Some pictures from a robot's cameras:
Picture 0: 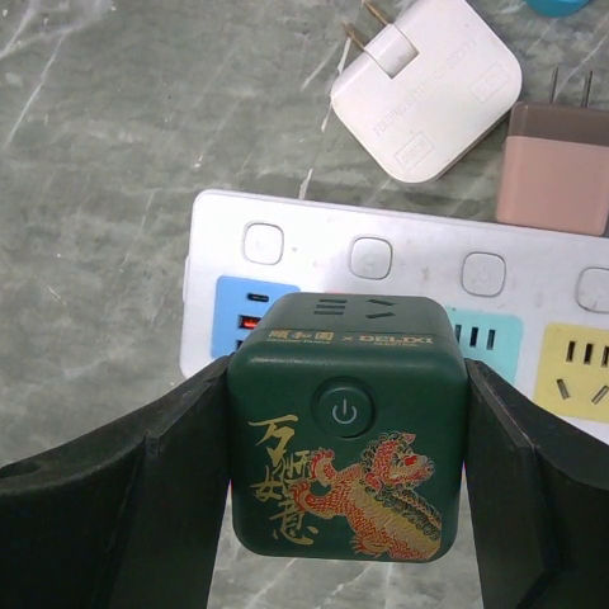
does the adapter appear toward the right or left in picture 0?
right
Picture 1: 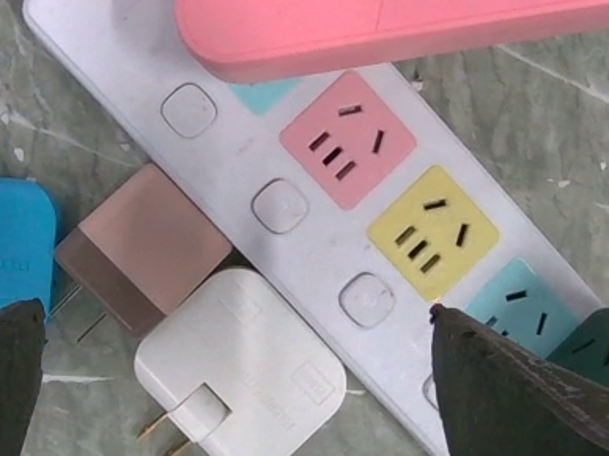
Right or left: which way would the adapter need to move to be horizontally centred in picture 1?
right
